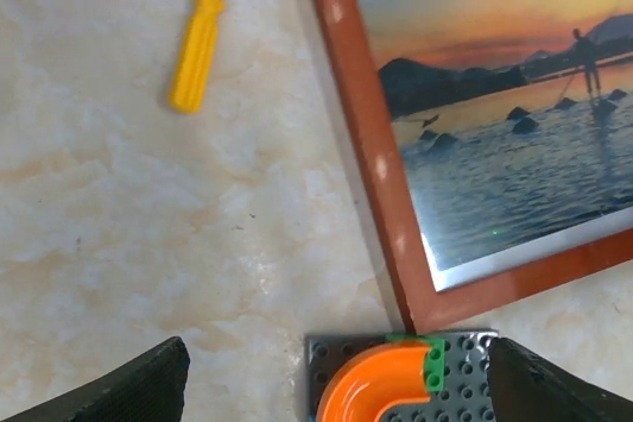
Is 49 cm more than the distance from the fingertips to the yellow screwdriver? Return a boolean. true
